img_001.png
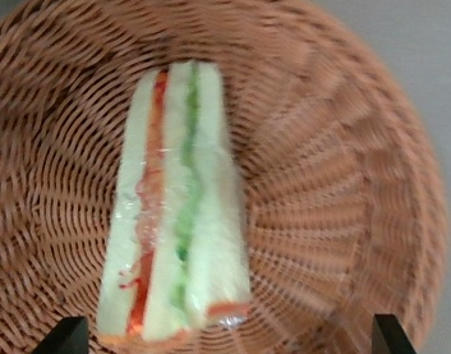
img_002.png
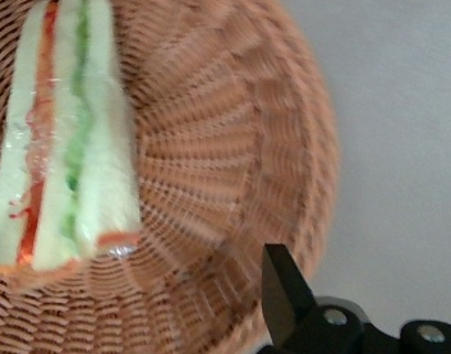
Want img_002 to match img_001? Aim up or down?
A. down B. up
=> B. up
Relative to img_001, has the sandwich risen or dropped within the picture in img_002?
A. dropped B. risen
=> B. risen
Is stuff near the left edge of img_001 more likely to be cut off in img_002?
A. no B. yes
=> B. yes
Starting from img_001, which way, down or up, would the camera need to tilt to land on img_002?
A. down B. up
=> A. down
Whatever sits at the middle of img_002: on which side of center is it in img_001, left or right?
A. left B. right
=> B. right
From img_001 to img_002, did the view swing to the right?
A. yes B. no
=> A. yes
